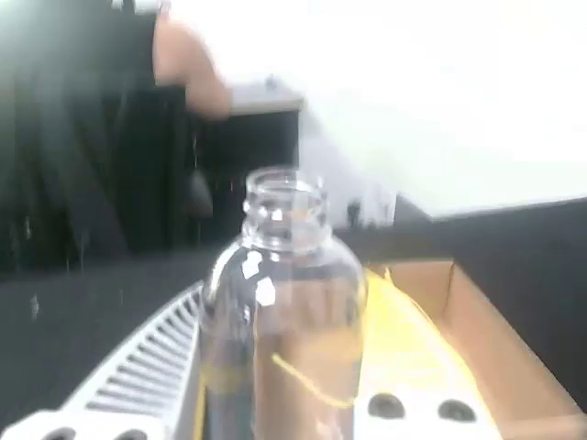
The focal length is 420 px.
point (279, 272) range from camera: 0.10 metres
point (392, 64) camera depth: 1.41 metres
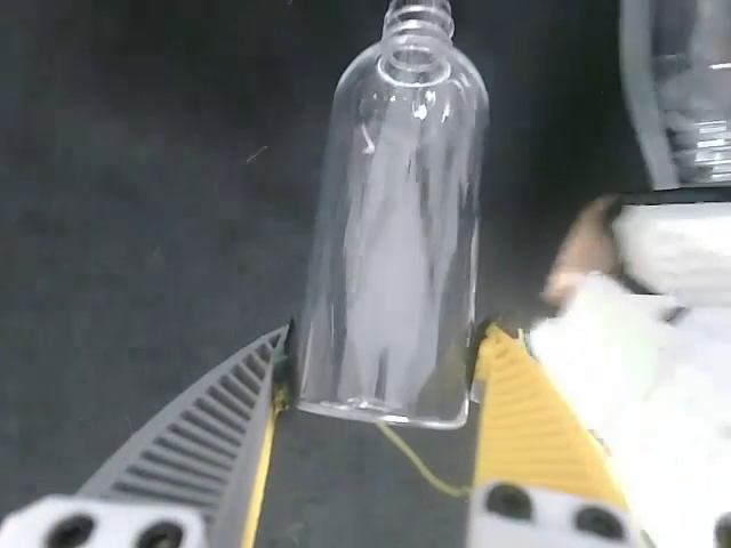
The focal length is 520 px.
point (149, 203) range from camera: 0.17 metres
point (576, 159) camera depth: 0.18 metres
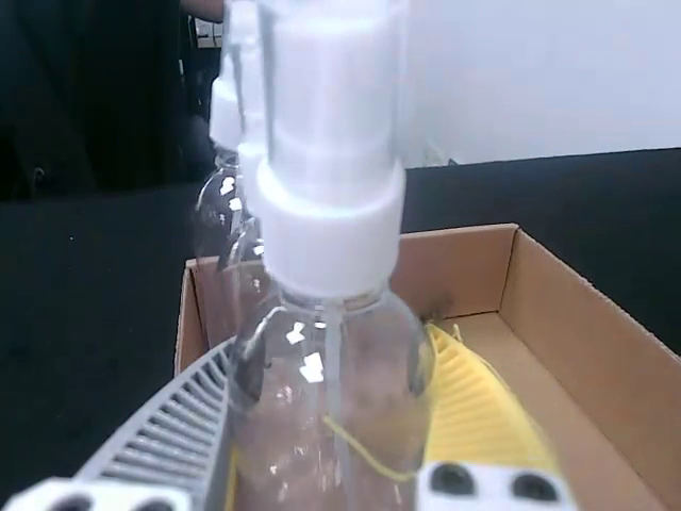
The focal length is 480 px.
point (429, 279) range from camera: 0.25 metres
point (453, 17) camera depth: 1.32 metres
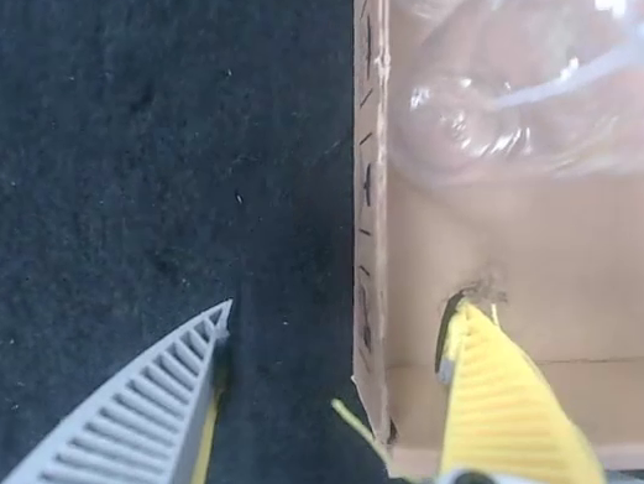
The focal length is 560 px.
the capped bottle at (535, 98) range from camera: 0.15 metres
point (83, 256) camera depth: 0.16 metres
